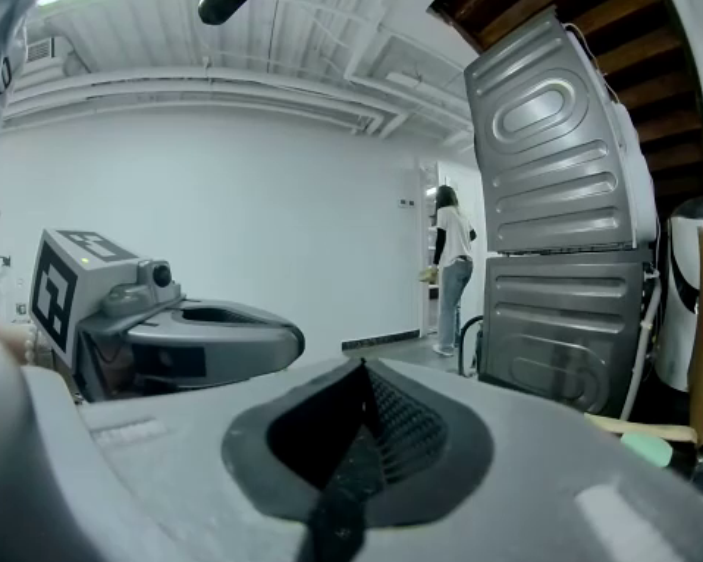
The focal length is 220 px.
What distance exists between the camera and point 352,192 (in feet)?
6.937

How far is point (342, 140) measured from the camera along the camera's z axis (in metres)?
2.013

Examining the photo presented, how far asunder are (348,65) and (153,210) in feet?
6.508

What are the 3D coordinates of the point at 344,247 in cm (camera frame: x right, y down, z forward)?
(-7.2, -32.7, 213.1)

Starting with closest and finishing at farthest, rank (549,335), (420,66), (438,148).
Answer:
(549,335), (420,66), (438,148)

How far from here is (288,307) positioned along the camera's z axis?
1.990 m

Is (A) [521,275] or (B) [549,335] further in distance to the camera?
(A) [521,275]

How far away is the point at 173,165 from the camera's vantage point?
1.475m

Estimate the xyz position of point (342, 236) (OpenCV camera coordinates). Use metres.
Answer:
(-0.087, -0.427, 2.119)

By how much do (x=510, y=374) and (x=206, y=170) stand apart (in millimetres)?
2423

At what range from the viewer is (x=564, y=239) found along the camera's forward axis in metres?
0.479

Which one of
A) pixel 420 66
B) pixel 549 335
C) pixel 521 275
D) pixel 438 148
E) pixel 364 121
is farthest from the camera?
pixel 438 148

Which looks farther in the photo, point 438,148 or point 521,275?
point 438,148

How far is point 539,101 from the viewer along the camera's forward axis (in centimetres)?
43.6

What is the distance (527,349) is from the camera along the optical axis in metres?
0.610

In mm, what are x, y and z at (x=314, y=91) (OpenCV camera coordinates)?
(-336, -1627, 1500)

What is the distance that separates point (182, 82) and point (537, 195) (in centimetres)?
244.2

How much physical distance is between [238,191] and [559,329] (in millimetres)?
2221

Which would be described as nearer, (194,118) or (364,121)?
(194,118)

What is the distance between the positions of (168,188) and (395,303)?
246.2 centimetres

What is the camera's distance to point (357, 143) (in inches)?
81.55

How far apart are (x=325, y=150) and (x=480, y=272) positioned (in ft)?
8.416

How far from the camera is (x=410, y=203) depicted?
2362mm
